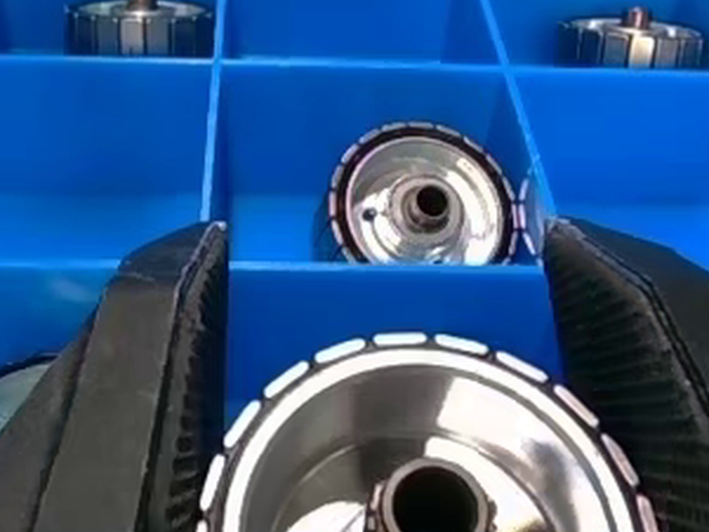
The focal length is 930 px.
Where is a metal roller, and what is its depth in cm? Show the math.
Location: (418, 194)
Opposite edges: (328, 193), (512, 193)
Size in the image = 512 - 328 = 184 px
Actual size ≈ 3.2 cm
Distance from the camera = focal length · actual size / size in the image = 930 · 3.2 / 184 = 16.2 cm
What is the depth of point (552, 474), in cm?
7.4
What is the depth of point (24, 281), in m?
0.134
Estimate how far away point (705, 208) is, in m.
0.189
